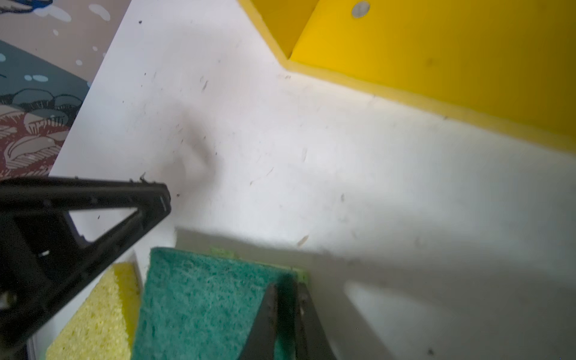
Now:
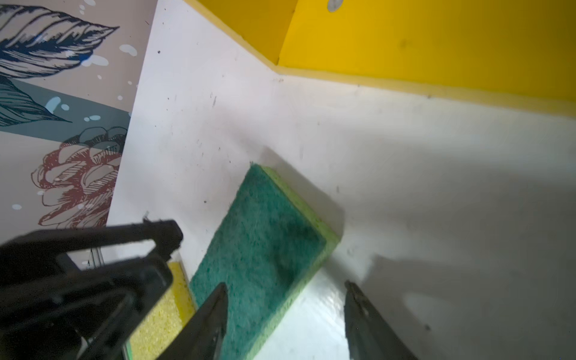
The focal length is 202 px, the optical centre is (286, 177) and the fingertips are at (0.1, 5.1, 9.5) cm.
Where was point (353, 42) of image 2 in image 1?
[376, 51]
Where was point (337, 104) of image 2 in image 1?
[348, 111]
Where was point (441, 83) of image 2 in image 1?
[464, 106]
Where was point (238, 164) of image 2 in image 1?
[225, 158]
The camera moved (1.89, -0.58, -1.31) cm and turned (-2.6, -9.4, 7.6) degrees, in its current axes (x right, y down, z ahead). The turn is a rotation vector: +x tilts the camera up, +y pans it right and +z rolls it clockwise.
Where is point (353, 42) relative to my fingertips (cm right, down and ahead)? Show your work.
In image 1: (376, 51)
Lens distortion: small
Corrected for the turn = (376, 51) rotated by (2.6, 9.4, -7.6) degrees = (402, 11)
Parallax in x = 402 - 353 = 49 px
Pixels from centre = 402 - 286 = 116 px
Depth = (focal length * move right - pixels from centre * move ahead) / parallax = (202 * 1.89 - 116 * (-1.31)) / 49 = (381.78 - (-151.96)) / 49 = 533.74 / 49 = 10.9 cm
Right of the camera ≈ 3.6 cm
Down from the camera ≈ -6.8 cm
Offset = (right, down, depth) - fingertips = (3.6, -6.8, 10.9) - (0.1, 5.1, 9.5) = (3.5, -11.9, 1.4) cm
If I closed now, would that point be between the fingertips? no
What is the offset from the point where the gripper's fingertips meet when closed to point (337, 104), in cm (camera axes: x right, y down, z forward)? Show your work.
In image 1: (348, 111)
Lens distortion: small
Corrected for the turn = (348, 111) rotated by (2.6, 9.4, -7.6) degrees = (377, 85)
Parallax in x = 377 - 337 = 40 px
Pixels from centre = 377 - 286 = 91 px
Depth = (focal length * move right - pixels from centre * move ahead) / parallax = (202 * 1.89 - 91 * (-1.31)) / 40 = (381.78 - (-119.21)) / 40 = 500.99 / 40 = 12.5 cm
Right of the camera ≈ 3.1 cm
Down from the camera ≈ -4.2 cm
Offset = (right, down, depth) - fingertips = (3.1, -4.2, 12.5) - (0.1, 5.1, 9.5) = (3.0, -9.3, 3.0) cm
If I closed now, would that point be between the fingertips? no
